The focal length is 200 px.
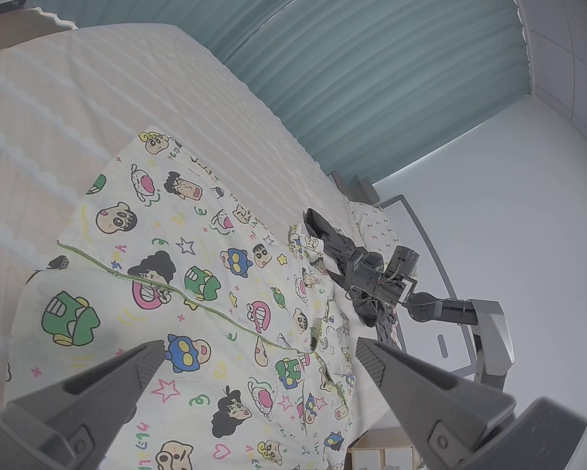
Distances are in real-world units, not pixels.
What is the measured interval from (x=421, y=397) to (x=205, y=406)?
0.206 meters

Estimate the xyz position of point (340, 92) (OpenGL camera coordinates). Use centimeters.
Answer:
(35.6, 99.2, -127.0)

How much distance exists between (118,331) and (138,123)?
0.316 m

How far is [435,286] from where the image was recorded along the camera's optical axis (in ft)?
4.188

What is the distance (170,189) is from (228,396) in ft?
0.919

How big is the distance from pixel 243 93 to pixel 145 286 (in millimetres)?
1001

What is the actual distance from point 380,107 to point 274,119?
914 mm

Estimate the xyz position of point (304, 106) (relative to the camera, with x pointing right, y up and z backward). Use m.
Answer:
(0.101, 0.905, -1.321)

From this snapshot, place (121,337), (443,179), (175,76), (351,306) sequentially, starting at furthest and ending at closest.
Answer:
(443,179) > (351,306) > (175,76) > (121,337)

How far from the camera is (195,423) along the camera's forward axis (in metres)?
0.136

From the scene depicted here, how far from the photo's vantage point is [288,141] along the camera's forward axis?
105.9 centimetres

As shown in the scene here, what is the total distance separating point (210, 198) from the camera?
31.0 centimetres

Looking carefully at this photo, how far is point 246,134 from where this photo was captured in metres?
0.598

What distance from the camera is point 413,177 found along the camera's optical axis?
1806mm

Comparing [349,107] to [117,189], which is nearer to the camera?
[117,189]

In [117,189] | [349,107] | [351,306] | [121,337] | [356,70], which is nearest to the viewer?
[121,337]

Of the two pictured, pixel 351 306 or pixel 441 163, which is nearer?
pixel 351 306

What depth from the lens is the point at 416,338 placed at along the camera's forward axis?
1.182 meters

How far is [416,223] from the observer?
1590 mm

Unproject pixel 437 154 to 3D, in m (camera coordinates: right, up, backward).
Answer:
(1.418, 0.771, -1.733)

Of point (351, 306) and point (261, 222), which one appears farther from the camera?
point (351, 306)

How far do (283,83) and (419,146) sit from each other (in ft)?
4.447

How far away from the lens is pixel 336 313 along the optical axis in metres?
0.480
